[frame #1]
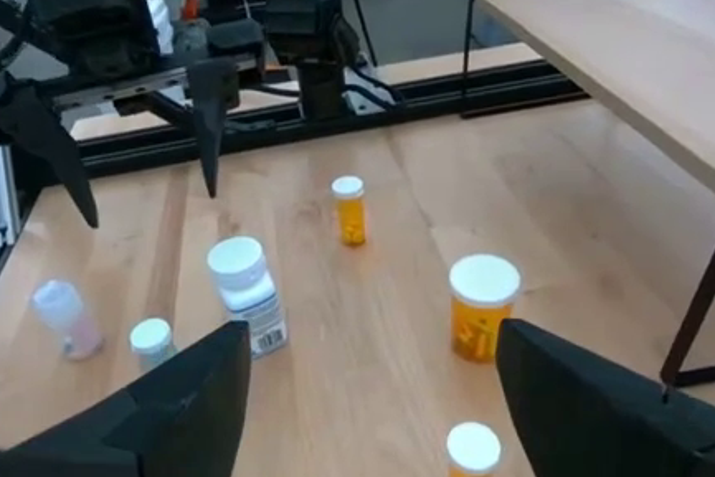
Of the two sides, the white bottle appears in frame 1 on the left.
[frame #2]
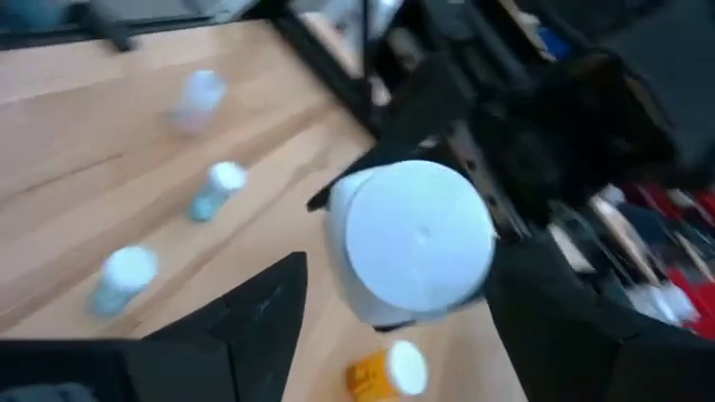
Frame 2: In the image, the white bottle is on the left.
